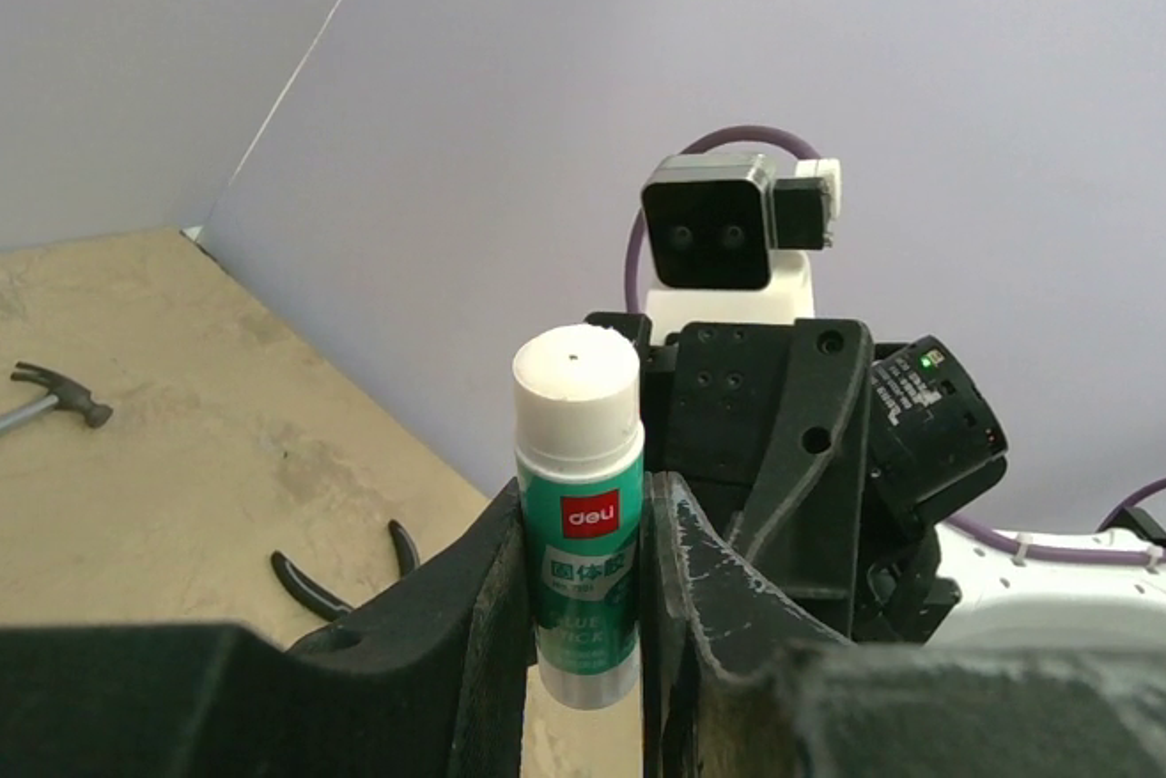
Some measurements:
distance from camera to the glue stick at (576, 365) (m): 0.11
